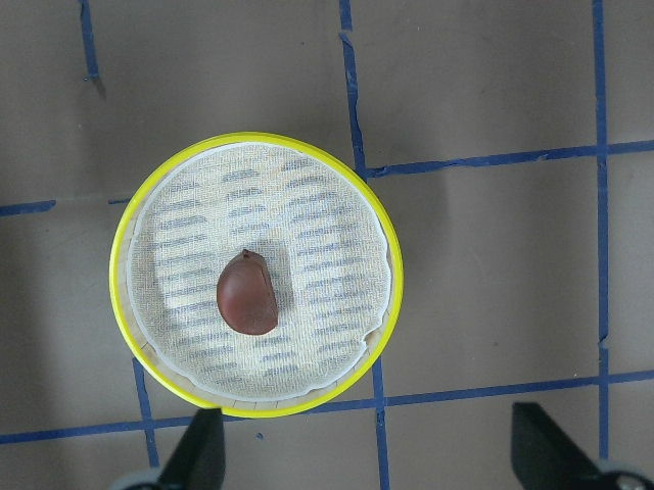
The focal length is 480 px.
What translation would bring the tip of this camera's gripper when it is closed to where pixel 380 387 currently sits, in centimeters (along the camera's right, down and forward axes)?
(4.2, 9.1, 33.6)

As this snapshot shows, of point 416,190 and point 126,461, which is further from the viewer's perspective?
point 126,461

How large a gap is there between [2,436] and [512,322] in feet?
1.80

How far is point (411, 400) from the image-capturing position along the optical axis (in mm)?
499

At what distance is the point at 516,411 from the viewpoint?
14.2cm

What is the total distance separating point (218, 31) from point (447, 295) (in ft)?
1.11

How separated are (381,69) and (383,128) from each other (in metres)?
0.05

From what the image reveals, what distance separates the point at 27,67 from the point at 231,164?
0.801 ft

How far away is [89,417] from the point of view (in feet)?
1.64

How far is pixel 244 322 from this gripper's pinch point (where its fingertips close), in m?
0.23

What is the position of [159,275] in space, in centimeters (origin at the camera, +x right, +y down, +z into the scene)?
(-13.9, 2.5, 39.0)

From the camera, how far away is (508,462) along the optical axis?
0.51 meters

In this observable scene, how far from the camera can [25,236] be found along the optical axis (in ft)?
1.54

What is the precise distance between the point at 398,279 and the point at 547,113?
0.775 feet

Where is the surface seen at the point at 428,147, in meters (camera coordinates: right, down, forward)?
(0.096, -0.095, 0.460)

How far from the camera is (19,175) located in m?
0.46

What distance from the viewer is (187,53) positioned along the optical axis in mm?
445

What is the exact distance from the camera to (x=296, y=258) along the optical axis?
393 mm

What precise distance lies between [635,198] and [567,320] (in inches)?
5.42

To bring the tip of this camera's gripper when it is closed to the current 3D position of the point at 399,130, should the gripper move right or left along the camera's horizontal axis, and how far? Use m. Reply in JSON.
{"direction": "right", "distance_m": 0.055}

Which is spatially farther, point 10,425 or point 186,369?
point 10,425

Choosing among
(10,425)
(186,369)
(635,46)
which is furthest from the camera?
(10,425)

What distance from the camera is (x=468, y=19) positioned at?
0.44 m

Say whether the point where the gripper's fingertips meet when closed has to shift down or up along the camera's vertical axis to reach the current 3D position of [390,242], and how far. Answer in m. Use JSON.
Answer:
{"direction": "up", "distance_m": 0.060}

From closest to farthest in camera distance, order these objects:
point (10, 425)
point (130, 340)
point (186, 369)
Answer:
1. point (130, 340)
2. point (186, 369)
3. point (10, 425)

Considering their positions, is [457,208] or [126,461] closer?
[457,208]

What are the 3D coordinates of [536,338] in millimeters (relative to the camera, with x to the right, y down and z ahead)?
(214, 97, 491)
